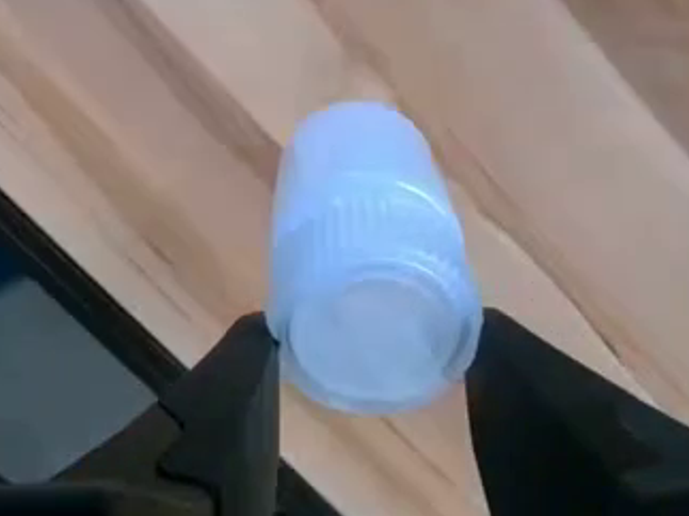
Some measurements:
distance camera to the white bottle (mm) ... 95
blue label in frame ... no
